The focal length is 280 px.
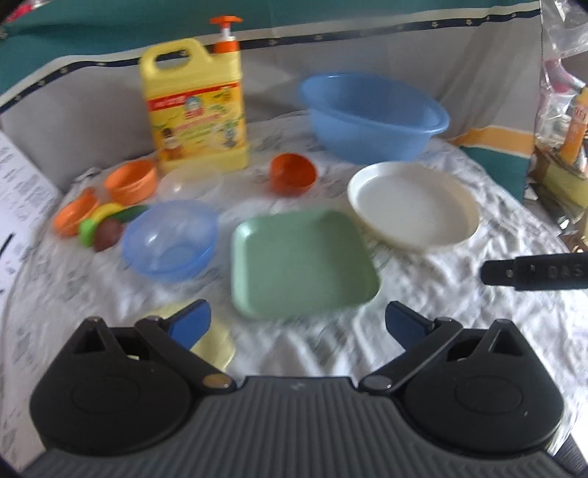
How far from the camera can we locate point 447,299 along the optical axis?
0.241 m

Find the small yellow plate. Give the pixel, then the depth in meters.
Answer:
(215, 346), 0.211 meters

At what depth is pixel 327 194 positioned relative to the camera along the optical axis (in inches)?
14.73

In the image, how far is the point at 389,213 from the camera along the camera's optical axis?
1.126 feet

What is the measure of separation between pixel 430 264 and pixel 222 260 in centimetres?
23.0

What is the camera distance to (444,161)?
44.7 cm

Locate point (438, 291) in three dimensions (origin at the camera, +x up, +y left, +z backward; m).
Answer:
(-0.057, -0.146, -0.249)

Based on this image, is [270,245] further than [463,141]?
No

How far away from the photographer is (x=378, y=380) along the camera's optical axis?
2.41 inches

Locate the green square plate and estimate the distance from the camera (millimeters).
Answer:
(301, 261), 287 millimeters

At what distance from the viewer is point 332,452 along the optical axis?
39mm

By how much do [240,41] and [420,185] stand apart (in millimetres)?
433

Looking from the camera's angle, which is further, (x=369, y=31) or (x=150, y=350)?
(x=369, y=31)

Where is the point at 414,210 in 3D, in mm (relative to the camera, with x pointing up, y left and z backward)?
(35, -160, -346)

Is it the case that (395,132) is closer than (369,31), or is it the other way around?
(395,132)

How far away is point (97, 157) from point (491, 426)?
0.681 m

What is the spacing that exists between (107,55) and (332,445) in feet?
2.171

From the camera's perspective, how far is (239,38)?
0.426 m

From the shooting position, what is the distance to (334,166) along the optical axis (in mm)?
426
